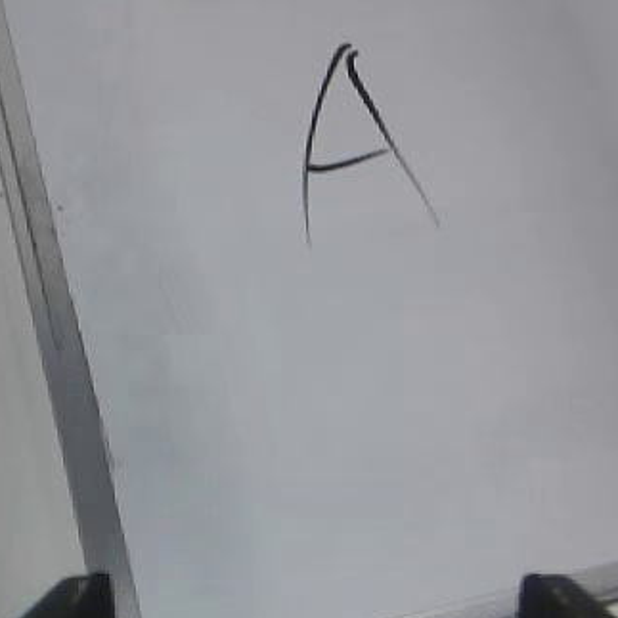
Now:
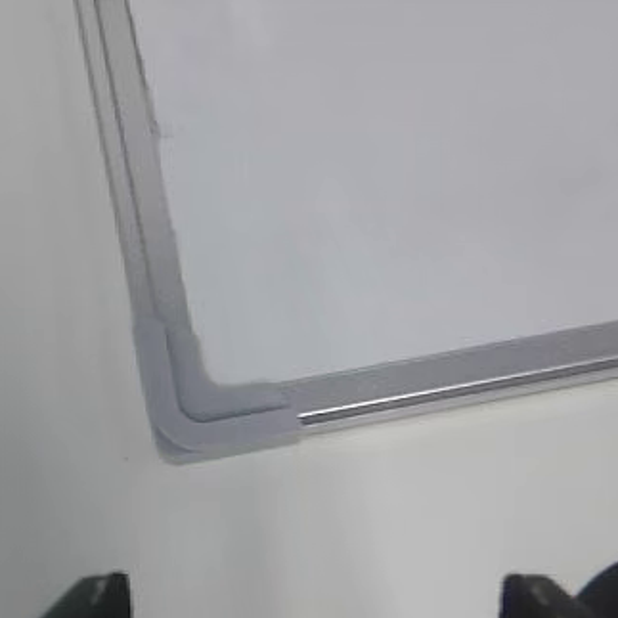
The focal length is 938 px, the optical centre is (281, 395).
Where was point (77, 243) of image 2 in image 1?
[48, 559]
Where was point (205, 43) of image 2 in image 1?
[146, 383]
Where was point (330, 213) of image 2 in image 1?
[249, 525]
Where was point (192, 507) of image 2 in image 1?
out of view
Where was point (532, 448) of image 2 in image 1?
out of view
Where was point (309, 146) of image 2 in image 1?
[231, 469]
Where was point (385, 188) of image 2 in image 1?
[292, 502]
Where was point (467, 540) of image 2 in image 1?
out of view
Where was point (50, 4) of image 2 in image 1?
[17, 349]
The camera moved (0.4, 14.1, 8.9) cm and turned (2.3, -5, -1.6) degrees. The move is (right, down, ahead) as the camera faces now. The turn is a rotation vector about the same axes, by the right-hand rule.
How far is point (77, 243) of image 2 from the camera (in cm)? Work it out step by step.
Same point in image 1: (48, 559)
Lens distortion: small
With the camera's turn undone = (48, 559) rotated by (-2.3, 5, 1.6) degrees = (127, 589)
Shift in y = 589 - 243 = 346 px
Pixels from centre = 589 - 395 = 194 px
Depth = (focal length × move down - pixels from centre × move ahead) / shift = (938 × 14.1 - 194 × 8.9) / 346 = (13225.8 - 1726.6) / 346 = 11499.2 / 346 = 33.2 cm
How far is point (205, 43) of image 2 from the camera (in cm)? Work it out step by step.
Same point in image 1: (146, 383)
Lens distortion: small
With the camera's turn undone = (146, 383) rotated by (-2.3, 5, 1.6) degrees = (229, 418)
Shift in y = 418 - 43 = 375 px
Pixels from centre = 418 - 395 = 23 px
Depth = (focal length × move down - pixels from centre × move ahead) / shift = (938 × 14.1 - 23 × 8.9) / 375 = (13225.8 - 204.7) / 375 = 13021.1 / 375 = 34.7 cm
